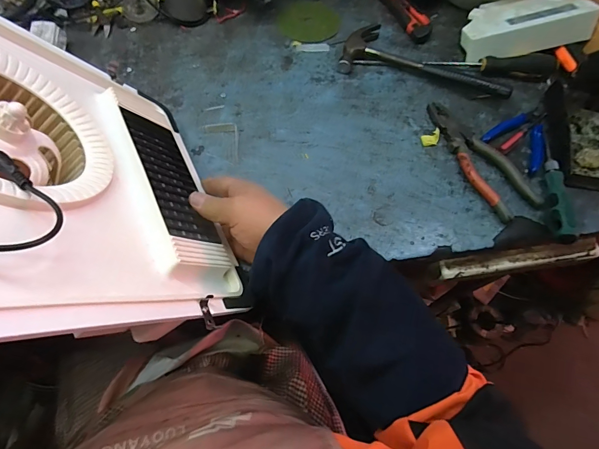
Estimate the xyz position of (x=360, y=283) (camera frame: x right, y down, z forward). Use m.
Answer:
(0.054, 0.053, 0.324)

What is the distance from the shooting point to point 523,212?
1.516ft

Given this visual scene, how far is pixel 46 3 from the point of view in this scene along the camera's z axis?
1.880ft

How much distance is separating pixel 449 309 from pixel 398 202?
2.783ft

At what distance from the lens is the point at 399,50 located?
0.588m

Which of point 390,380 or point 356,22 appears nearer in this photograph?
point 390,380

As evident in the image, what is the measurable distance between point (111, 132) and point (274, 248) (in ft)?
0.623

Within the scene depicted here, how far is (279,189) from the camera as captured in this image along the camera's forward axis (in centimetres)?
46.5

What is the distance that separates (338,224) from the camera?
44.8cm

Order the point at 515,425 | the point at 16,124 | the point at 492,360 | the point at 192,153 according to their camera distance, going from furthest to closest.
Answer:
the point at 492,360
the point at 192,153
the point at 515,425
the point at 16,124

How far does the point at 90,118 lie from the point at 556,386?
1651 millimetres

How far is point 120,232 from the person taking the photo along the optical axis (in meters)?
0.291

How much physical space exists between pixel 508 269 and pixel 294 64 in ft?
1.396

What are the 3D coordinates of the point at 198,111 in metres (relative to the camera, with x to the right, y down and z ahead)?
(-0.145, -0.164, 0.522)

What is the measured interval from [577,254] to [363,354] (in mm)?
351

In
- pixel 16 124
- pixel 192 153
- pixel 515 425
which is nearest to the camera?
pixel 16 124

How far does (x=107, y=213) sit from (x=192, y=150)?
218 mm

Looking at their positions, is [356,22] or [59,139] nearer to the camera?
[59,139]

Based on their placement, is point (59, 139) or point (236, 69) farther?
point (236, 69)

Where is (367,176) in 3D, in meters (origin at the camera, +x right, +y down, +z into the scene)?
(0.090, -0.064, 0.480)

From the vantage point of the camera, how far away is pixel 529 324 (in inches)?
47.20

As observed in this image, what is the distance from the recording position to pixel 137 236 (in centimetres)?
30.3

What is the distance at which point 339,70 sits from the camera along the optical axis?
559mm
